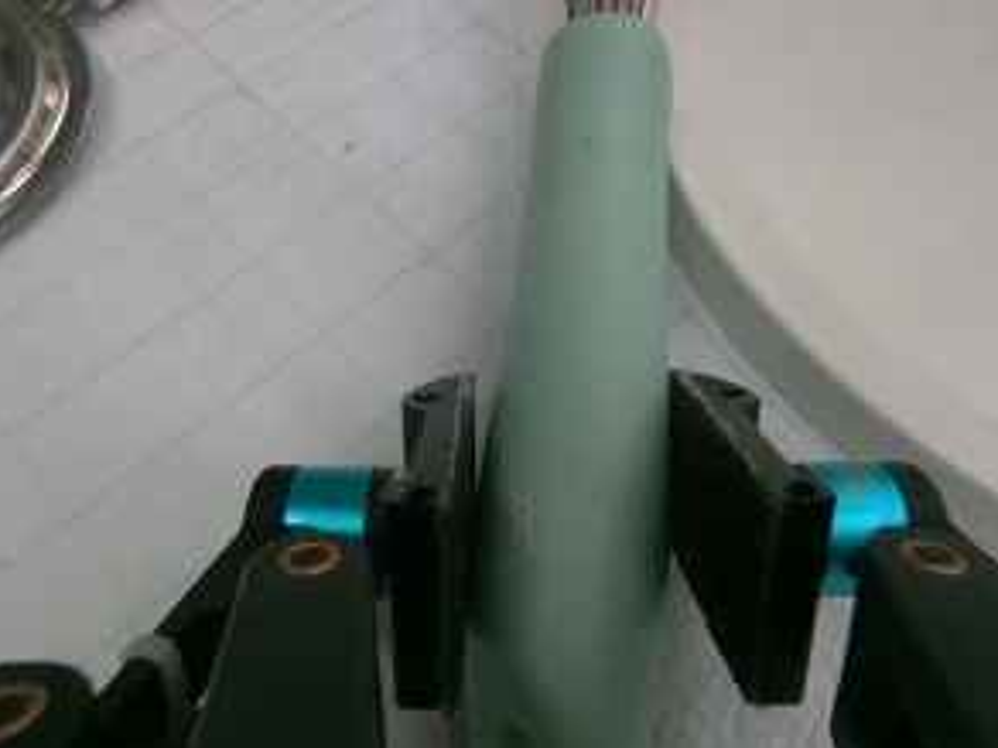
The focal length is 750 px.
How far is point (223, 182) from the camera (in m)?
0.14
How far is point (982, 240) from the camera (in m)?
0.12
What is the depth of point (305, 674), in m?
0.05
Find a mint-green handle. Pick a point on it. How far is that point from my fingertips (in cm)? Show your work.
Where the fingertips would meet: at (555, 451), depth ≈ 11.2 cm
Mint-green handle: at (569, 626), depth ≈ 7.3 cm
Ahead = object depth - fingertip depth = 7.3 - 11.2 = -3.9 cm
Right of the fingertips ≈ -0.2 cm
Down from the fingertips ≈ 1.5 cm
Distance = √(ahead² + right² + down²) = √((-3.9)² + (-0.2)² + 1.5²) = 4.2 cm
